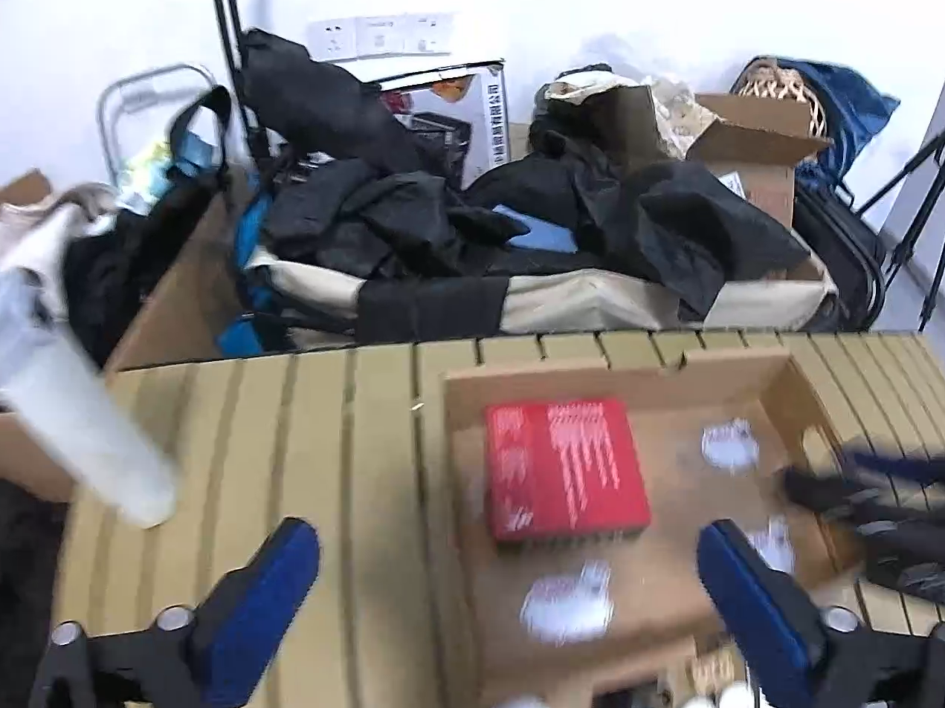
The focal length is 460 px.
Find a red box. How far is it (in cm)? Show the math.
Location: (563, 468)
Edges: (486, 475), (639, 464)
Apparent size = sqrt((639 - 486)**2 + (475 - 464)**2) = 153 px
Actual size ~ 10.8 cm
Depth = focal length * actual size / apparent size = 460 * 10.8 / 153 = 32.5 cm
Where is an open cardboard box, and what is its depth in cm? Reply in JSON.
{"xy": [785, 383], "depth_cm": 36.4}
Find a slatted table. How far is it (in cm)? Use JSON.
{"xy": [249, 438], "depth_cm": 34.5}
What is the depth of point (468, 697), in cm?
24.4
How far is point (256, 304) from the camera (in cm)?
48.1
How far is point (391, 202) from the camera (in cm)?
46.3
